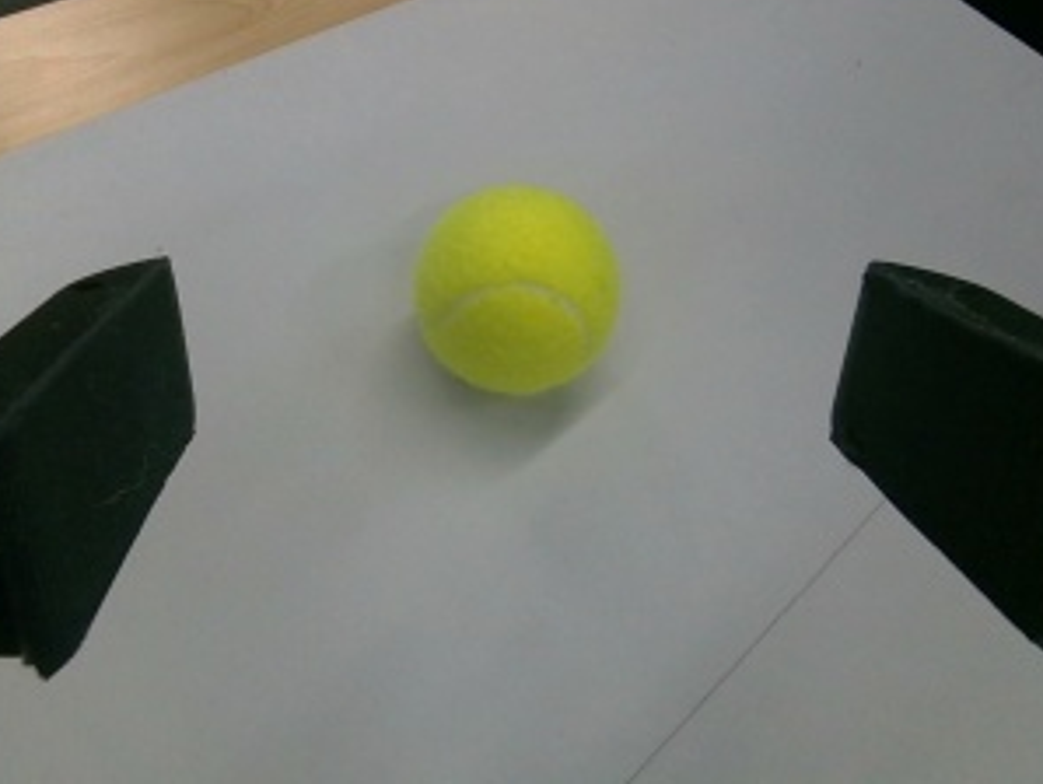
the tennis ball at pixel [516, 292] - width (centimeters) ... 6.2
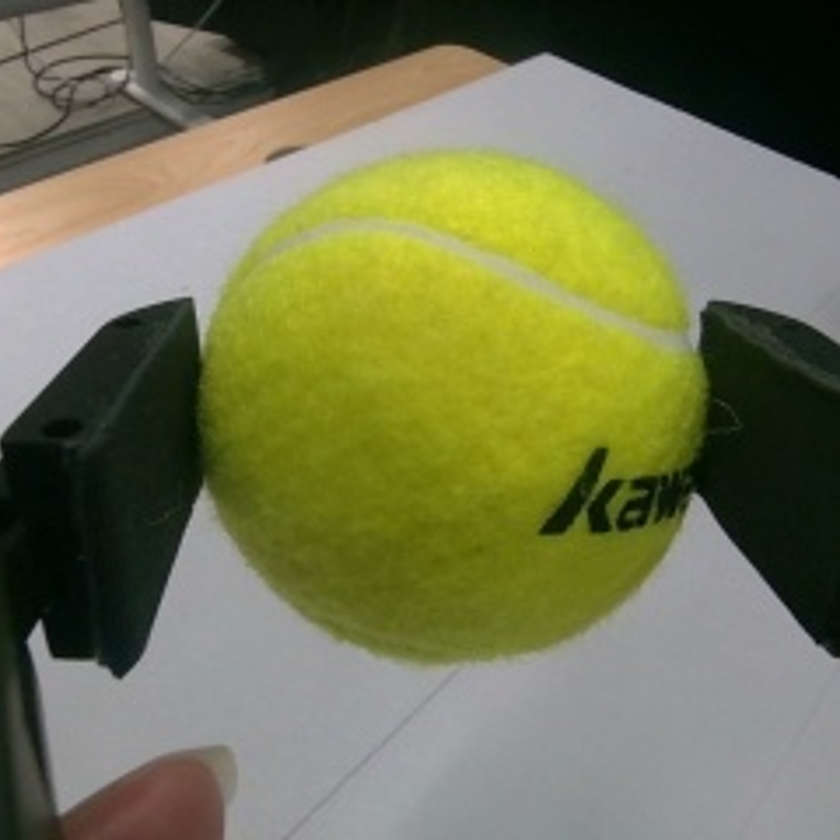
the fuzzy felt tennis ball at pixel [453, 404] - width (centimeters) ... 5.4
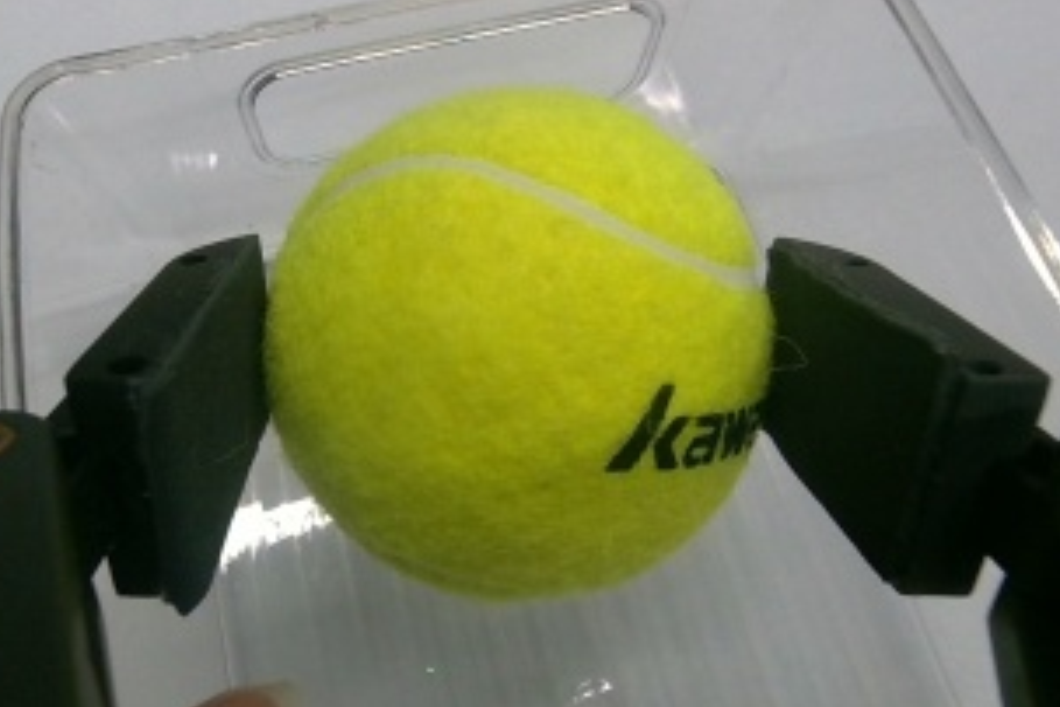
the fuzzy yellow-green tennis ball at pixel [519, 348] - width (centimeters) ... 5.4
